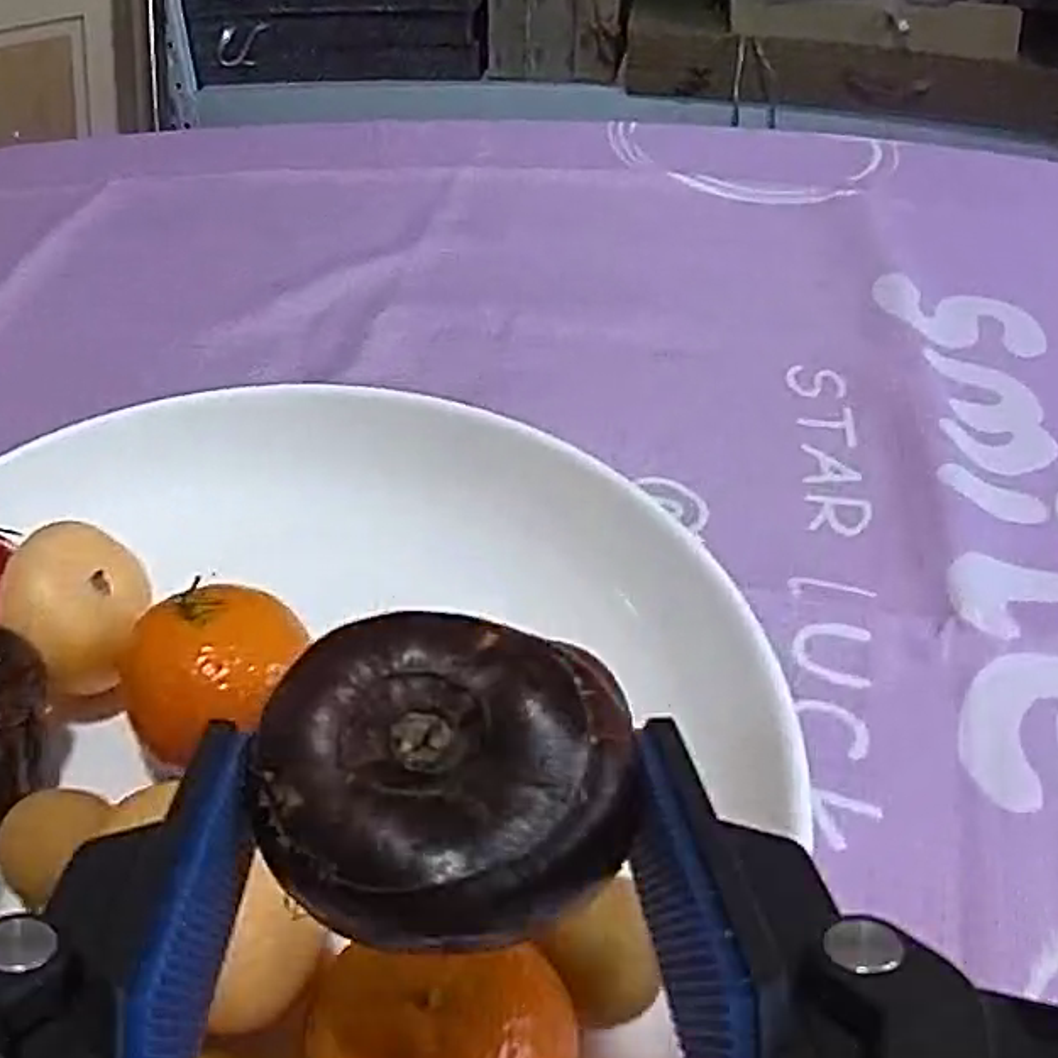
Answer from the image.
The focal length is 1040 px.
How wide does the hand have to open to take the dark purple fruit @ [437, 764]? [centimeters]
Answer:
4.0cm.
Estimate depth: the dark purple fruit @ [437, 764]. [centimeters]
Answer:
10.6cm.
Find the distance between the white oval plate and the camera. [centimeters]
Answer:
29.5cm.
